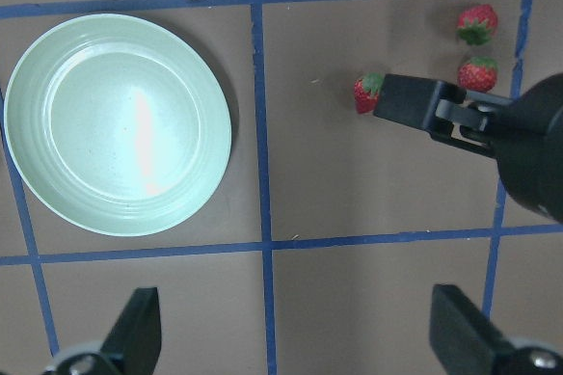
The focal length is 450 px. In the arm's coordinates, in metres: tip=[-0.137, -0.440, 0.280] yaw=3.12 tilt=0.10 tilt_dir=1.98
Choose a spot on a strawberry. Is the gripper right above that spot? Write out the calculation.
Strawberry: pixel (478, 22)
Going straight down, the gripper lands at: (267, 139)
Gap right in the image ~ 0.175 m
Gap up in the image ~ 0.100 m
Image right, in the arm's axes = (cos(yaw), sin(yaw)) = (cos(3.12), sin(3.12)) = (-1.000, 0.022)
Image up, in the arm's axes = (-sin(yaw), cos(yaw)) = (-0.022, -1.000)
Move = gap right * image right + gap up * image up = 0.175 * (-1.000, 0.022) + 0.100 * (-0.022, -1.000) = (-0.177, -0.096) m
Target = tip + move = (-0.137, -0.440) + (-0.177, -0.096) = (-0.314, -0.536) m
Length of the move = sqrt((-0.177)**2 + (-0.096)**2) = 0.201 m
Lined up (within 0.02 m)? 0.201 >= 0.02, so no
